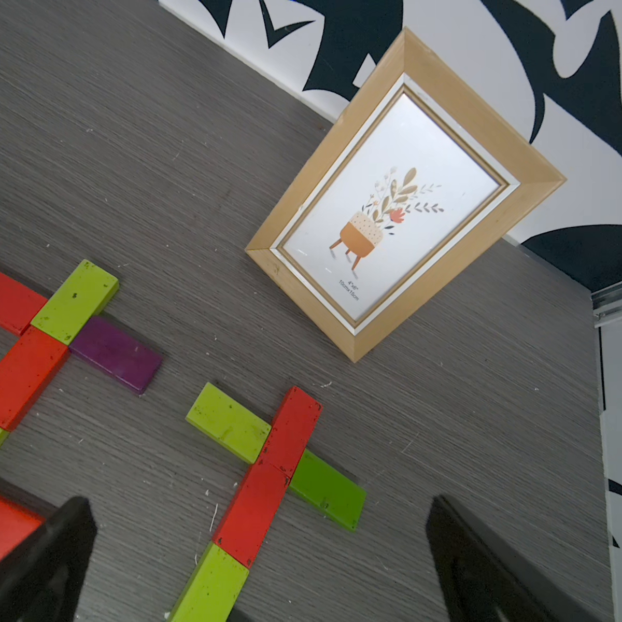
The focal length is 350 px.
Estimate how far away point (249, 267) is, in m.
0.33
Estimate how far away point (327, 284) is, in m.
0.31
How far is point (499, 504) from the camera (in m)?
0.32
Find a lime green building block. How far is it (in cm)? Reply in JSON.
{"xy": [208, 599], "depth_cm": 21.6}
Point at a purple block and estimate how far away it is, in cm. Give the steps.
Pixel: (104, 346)
Edge pixels: (80, 331), (153, 377)
Span in the image = √((153 - 80)² + (377 - 331)²) = 86 px
Real span ≈ 6.0 cm
Depth = focal length × real span / span in the image = 350 × 6.0 / 86 = 24.4 cm
